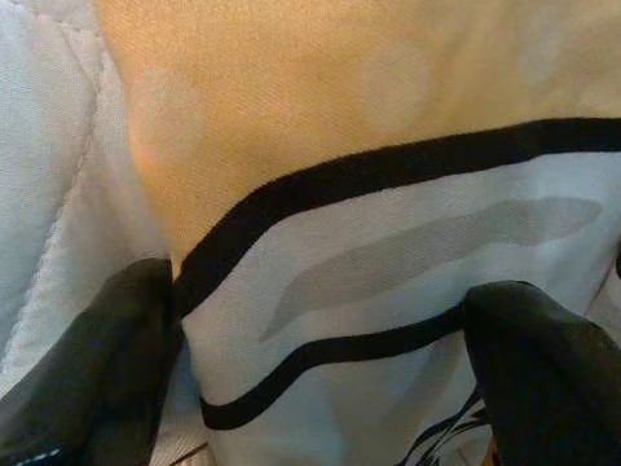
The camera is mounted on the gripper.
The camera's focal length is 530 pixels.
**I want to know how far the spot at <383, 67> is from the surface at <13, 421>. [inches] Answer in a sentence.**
That's roughly 2.5 inches.

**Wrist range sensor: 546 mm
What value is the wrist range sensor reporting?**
546 mm

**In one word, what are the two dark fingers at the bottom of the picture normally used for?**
Gripping

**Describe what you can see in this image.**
A close view shows printed fabric with a yellow area above a white area, separated and crossed by thick black curved lines. Two dark gripper fingers reach in from the lower left and lower right. A pale, stitched cloth lies along the left side.

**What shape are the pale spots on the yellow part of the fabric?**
Round or oval

